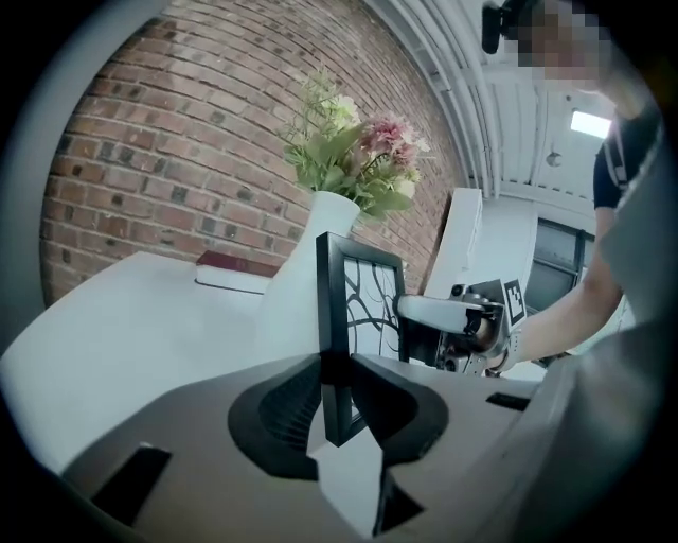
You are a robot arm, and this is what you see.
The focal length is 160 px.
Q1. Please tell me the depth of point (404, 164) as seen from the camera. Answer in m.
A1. Roughly 0.123 meters

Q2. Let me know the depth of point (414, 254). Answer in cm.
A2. Roughly 116.4 centimeters

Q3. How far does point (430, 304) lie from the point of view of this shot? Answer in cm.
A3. Roughly 14.3 centimeters

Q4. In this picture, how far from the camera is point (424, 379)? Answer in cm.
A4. Roughly 6.1 centimeters

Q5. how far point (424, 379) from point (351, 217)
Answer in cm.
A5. Roughly 15.3 centimeters

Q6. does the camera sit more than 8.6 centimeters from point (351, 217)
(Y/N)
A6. Y

